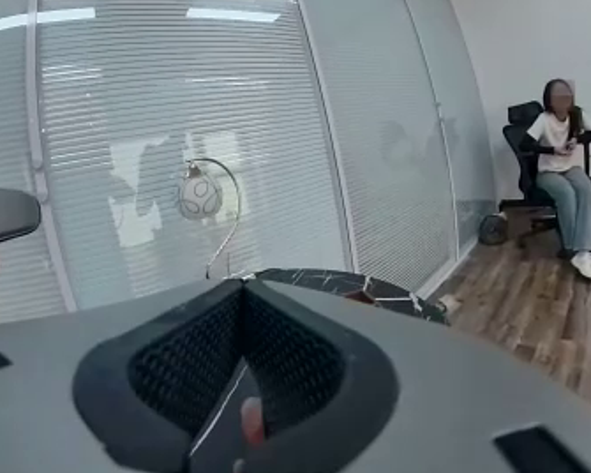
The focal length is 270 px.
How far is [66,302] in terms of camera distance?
0.659 meters

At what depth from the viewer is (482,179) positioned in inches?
84.01

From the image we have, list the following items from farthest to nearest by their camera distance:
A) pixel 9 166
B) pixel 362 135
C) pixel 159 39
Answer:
pixel 362 135 > pixel 159 39 > pixel 9 166

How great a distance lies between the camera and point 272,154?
970mm

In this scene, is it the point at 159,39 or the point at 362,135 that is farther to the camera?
the point at 362,135

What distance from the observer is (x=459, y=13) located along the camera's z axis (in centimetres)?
186.8

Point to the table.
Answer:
[339,292]

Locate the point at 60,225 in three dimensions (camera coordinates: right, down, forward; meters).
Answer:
(-0.674, 0.013, 0.615)

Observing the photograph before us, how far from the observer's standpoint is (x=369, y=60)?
1197mm

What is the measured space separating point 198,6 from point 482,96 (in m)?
2.638

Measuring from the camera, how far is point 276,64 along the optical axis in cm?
91.2

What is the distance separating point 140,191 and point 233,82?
0.514 meters

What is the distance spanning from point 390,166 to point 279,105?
705mm

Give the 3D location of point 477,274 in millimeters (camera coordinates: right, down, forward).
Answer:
(1246, 320, 1788)

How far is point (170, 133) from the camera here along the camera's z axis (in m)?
0.748

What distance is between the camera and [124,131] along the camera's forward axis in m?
0.666

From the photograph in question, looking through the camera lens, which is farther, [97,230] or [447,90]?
[447,90]

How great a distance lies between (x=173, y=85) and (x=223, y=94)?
0.181 meters
